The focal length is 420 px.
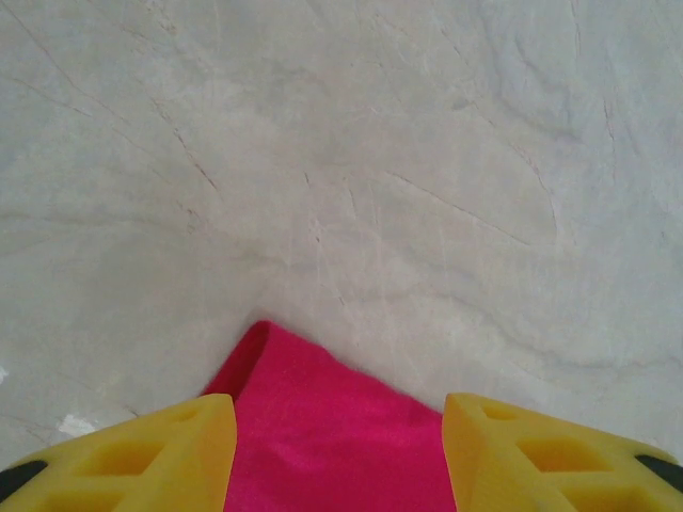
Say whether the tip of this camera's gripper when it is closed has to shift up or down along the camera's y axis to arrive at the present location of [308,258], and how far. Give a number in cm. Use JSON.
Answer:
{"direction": "up", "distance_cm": 3.5}

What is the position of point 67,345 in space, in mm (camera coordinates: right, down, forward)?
(-103, 34, 160)

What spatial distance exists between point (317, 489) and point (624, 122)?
0.895 feet

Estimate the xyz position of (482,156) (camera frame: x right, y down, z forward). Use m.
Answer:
(0.077, -0.053, 0.217)

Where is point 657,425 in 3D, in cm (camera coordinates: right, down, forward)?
(24.1, 12.5, 30.9)

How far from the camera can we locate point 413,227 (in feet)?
0.684

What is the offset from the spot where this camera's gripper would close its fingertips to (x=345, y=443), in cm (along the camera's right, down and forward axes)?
(0.4, 5.5, 11.0)

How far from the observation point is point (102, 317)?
163 mm

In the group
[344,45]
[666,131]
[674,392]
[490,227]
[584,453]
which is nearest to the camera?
[584,453]

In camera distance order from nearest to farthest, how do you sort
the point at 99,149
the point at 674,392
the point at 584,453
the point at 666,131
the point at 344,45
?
the point at 584,453
the point at 99,149
the point at 344,45
the point at 666,131
the point at 674,392

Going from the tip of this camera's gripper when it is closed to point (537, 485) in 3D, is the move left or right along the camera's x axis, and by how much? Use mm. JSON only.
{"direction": "right", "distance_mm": 27}

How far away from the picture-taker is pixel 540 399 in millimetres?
259

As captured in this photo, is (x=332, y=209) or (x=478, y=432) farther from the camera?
(x=332, y=209)

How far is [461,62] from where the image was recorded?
20.5cm

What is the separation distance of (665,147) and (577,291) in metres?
0.113

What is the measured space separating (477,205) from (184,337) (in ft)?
0.518

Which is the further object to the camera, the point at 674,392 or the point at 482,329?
the point at 674,392

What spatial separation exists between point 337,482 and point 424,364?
2.88 inches

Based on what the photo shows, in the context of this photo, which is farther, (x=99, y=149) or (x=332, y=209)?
(x=332, y=209)

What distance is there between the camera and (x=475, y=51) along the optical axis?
0.207 meters

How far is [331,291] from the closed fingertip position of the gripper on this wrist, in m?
0.106

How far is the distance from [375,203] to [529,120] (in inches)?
4.05

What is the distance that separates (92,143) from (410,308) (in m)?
0.158

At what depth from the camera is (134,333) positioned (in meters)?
0.169

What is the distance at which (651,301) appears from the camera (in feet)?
0.939

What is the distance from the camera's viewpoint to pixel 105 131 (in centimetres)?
15.5

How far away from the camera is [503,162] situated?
0.223 m
